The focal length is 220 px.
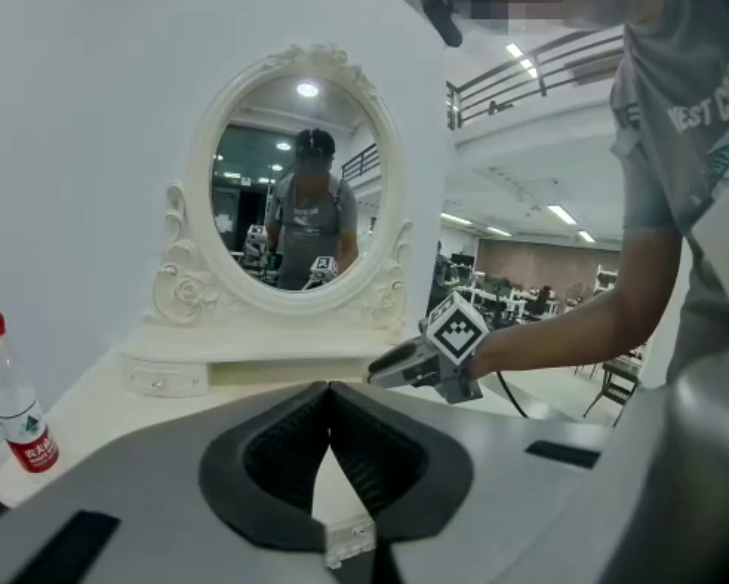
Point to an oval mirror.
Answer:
(304,197)

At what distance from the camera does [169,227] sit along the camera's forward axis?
0.35m

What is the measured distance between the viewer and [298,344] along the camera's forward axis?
1.589ft

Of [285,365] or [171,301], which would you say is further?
[285,365]

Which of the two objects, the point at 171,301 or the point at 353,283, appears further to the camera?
the point at 353,283

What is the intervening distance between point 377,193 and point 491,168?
3.33 m

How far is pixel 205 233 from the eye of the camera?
39.4 centimetres

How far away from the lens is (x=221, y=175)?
1.304 ft

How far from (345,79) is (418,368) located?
2.226 feet

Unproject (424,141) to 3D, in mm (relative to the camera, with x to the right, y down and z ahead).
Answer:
(202, -465, 612)

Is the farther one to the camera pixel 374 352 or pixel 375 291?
pixel 375 291

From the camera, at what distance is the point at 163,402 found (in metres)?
0.30

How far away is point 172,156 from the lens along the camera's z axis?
0.31 meters

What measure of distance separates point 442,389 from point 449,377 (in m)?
0.03

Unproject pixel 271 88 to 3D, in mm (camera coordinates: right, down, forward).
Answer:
(-208, -492, 381)

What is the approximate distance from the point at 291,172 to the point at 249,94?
21.8 centimetres

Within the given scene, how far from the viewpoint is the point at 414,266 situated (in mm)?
693

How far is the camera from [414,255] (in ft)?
2.24
